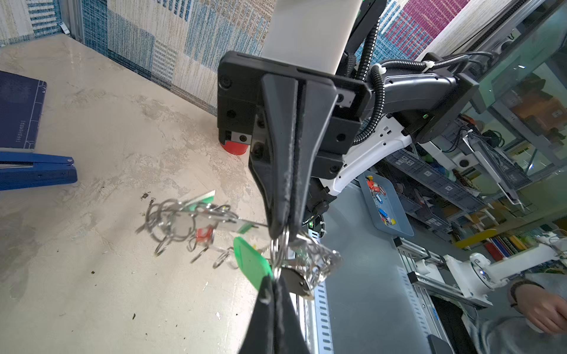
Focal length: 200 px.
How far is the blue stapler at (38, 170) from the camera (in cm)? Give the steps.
True size ~ 4.9 cm
Endpoints: (38, 154), (38, 186)
Apparent size = 186 - 154 = 32 px
Distance from the camera = focal length * true size / apparent size = 200 * 4.9 / 32 = 30.6 cm
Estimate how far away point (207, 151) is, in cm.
55.9
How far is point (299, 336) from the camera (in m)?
0.061
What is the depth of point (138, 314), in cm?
29.2
